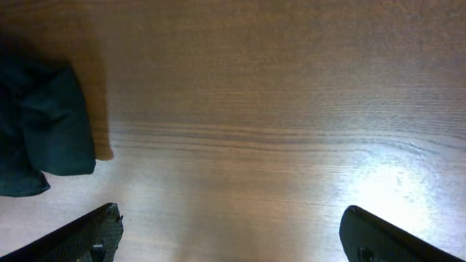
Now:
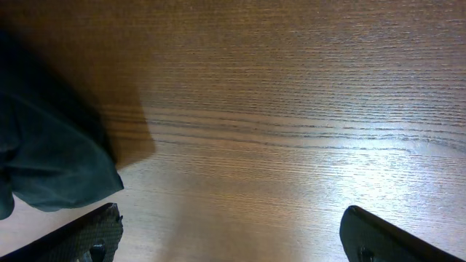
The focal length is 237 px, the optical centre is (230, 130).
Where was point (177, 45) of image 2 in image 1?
[194, 76]
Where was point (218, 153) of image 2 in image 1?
[224, 158]
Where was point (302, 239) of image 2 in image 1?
[296, 233]
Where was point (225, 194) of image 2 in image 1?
[230, 193]
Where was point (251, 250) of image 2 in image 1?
[253, 246]
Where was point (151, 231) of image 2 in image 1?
[168, 230]
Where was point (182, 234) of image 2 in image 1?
[194, 232]
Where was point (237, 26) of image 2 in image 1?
[236, 63]
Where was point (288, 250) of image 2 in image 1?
[285, 244]
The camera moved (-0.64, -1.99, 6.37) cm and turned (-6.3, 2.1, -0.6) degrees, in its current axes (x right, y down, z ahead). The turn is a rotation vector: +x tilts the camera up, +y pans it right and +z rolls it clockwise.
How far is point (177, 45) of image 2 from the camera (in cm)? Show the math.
In image 1: (194, 76)
Lens distortion: small
Without the rotation = (194, 76) rotated by (6.3, -2.1, 0.6) degrees = (184, 47)
Shift in x = 184 − 177 = 7 px, too small to triangulate
Depth by eye ≈ 18.3 cm
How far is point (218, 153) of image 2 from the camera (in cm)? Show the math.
In image 1: (224, 158)
Lens distortion: small
Without the rotation = (224, 158) rotated by (6.3, -2.1, 0.6) degrees = (215, 132)
Shift in y = 132 − 153 = -21 px
Pixels from centre = 132 − 130 = 2 px
Depth = (focal length × move down − pixels from centre × move ahead) / shift = (237 × (-1.99) − 2 × 6.37) / (-21) = (-471.63 − 12.74) / (-21) = -484.37 / (-21) = 23.1 cm
